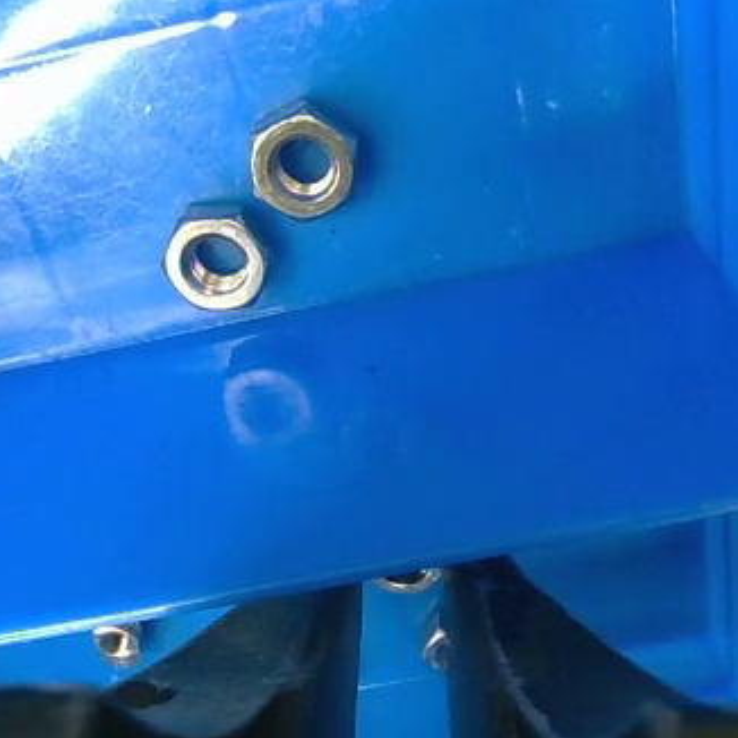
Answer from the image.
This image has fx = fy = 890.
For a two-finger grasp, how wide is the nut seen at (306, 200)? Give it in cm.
1.3 cm
